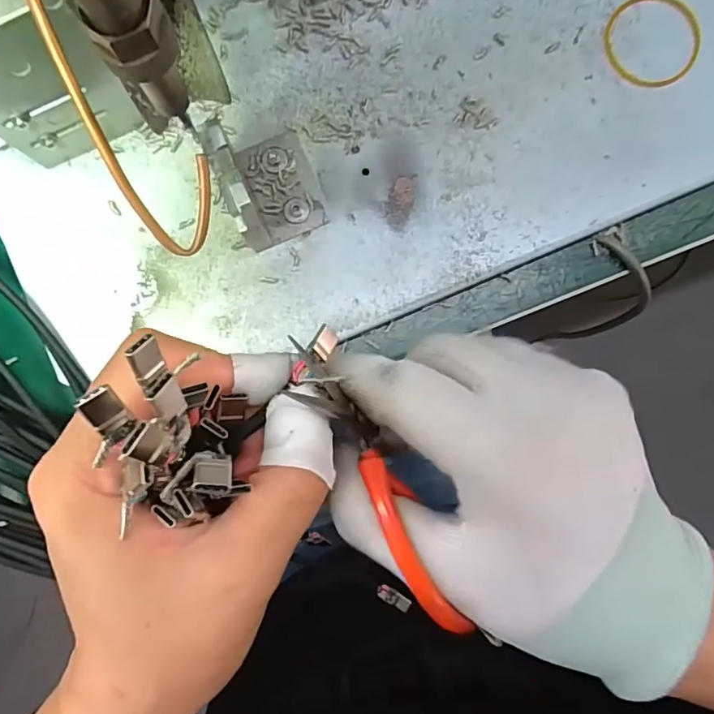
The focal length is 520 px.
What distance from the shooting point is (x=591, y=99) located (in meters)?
0.264

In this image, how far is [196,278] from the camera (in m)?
0.258

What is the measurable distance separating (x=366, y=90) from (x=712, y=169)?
0.572ft

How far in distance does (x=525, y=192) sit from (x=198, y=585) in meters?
0.226

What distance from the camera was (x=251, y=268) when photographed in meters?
0.258

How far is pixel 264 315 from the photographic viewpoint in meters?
0.257

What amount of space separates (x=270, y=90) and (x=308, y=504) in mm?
214

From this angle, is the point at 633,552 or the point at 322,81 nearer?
the point at 633,552

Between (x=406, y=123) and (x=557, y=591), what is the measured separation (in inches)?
8.59

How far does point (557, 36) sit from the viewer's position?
10.40 inches

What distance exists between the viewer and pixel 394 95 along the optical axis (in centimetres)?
26.4

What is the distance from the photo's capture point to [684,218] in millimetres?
273

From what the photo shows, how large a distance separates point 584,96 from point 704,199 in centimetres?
8.1

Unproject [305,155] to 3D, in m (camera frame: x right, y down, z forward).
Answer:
(-0.026, -0.100, 0.260)

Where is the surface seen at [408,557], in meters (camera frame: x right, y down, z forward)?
(0.015, 0.060, 0.157)

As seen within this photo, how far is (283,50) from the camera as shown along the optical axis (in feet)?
0.866

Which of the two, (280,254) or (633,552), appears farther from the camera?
(280,254)

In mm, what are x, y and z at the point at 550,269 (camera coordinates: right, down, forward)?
(100, -45, 272)

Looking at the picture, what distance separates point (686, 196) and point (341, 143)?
17.6 cm

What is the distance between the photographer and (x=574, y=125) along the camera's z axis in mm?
264

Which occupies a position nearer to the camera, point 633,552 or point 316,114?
point 633,552
